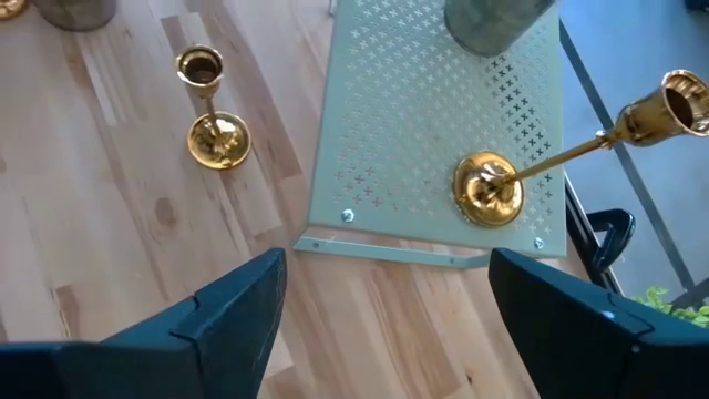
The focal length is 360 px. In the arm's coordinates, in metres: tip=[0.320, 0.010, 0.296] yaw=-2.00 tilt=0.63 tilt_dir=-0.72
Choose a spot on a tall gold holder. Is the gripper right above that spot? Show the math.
Tall gold holder: pixel (666, 115)
Spot straight below the gripper: (314, 281)
Gap right in the picture ≈ 0.125 m
Gap up in the picture ≈ 0.065 m
Picture right, in the arm's axes = (cos(yaw), sin(yaw)) = (cos(-2.00), sin(-2.00)) = (-0.416, -0.909)
Picture up, in the arm's axes = (-sin(yaw), cos(yaw)) = (0.909, -0.416)
Move = gap right × picture right + gap up × picture up = 0.125 × (-0.416, -0.909) + 0.065 × (0.909, -0.416) = (0.007, -0.141) m
Target = tip + move = (0.320, 0.010) + (0.007, -0.141) = (0.327, -0.131) m
Distance to move = √(0.007² + (-0.141)²) = 0.141 m
Lined up (within 0.02 m)? 0.141 ≥ 0.02, so no
